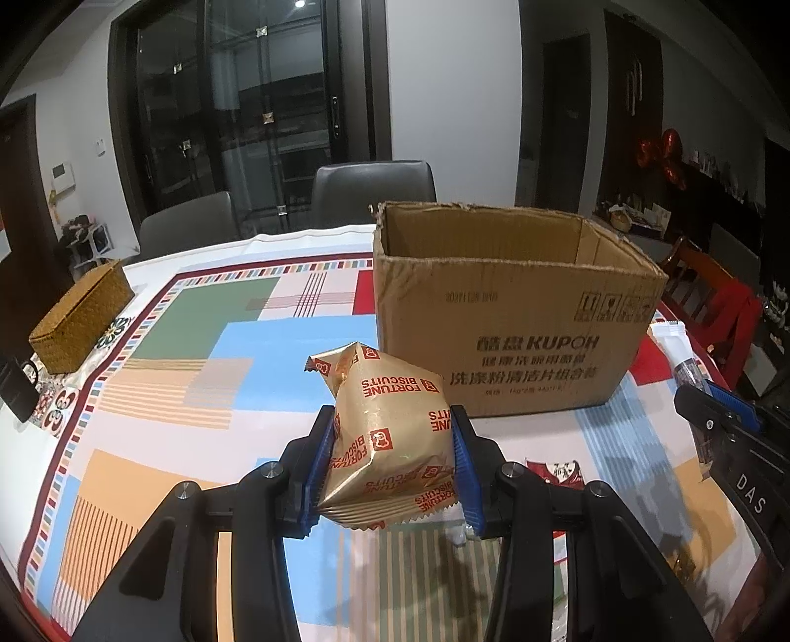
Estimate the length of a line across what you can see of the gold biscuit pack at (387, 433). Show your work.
Real size ≈ 3.7 cm
Endpoints: (335, 437), (451, 429)
Size in pixels = √((451 - 335)² + (437 - 429)²) = 116 px
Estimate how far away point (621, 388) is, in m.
0.263
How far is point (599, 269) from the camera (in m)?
0.158
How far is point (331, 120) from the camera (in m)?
1.099
